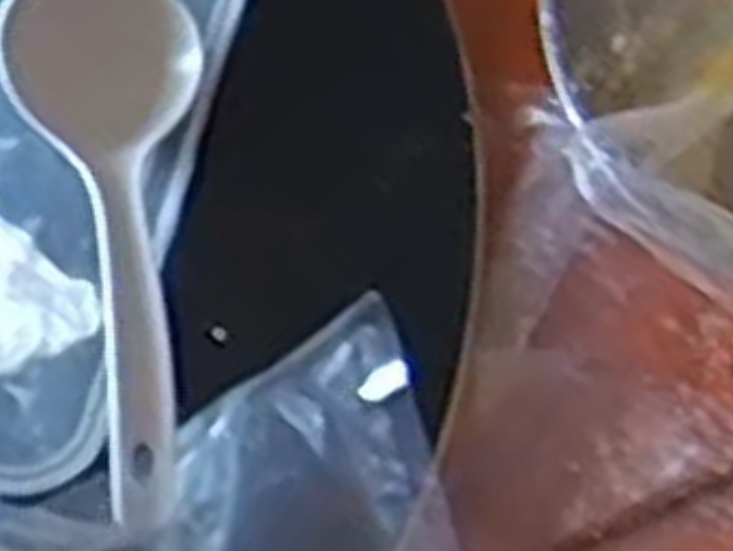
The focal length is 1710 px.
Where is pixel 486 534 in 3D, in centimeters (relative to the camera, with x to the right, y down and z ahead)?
(4.3, 9.2, 61.6)

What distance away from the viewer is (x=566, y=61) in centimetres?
63.6

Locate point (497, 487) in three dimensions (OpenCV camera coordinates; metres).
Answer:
(0.047, 0.076, 0.621)

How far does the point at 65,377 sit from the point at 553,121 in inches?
8.00

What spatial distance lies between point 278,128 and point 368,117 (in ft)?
0.14

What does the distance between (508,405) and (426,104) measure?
0.406 feet

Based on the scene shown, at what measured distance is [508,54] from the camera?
67.2 centimetres

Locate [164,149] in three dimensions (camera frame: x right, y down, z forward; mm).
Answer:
(-73, -46, 625)

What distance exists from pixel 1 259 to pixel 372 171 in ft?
0.49

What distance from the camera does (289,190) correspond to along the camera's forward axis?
0.69 metres

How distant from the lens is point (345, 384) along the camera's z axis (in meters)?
0.59

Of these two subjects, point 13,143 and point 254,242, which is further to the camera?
point 254,242

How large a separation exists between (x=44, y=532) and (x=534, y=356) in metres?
0.18

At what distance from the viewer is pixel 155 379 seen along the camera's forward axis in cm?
58.9

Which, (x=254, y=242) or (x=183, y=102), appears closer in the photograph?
(x=183, y=102)

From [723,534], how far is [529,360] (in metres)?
0.09

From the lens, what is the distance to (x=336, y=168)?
2.249 feet

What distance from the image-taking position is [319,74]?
69.2 cm

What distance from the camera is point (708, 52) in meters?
0.65

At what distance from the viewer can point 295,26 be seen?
27.45 inches
